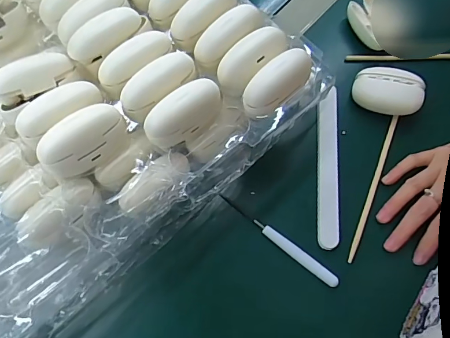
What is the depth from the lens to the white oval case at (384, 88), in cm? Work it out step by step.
Edges: (352, 84), (424, 98)
True span parallel to the image plane ≈ 7.7 cm
Span in pixels = sqrt((424 - 352)^2 + (98 - 84)^2) = 73 px
Focal length ≈ 400 px
Distance = focal length * true span / span in pixels = 400 * 7.7 / 73 = 42.2 cm
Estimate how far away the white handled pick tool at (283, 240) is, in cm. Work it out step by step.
Edges: (219, 194), (337, 285)
True span parallel to the image plane ≈ 14.0 cm
Span in pixels = sqrt((337 - 219)^2 + (285 - 194)^2) = 149 px
Distance = focal length * true span / span in pixels = 400 * 14.0 / 149 = 37.6 cm
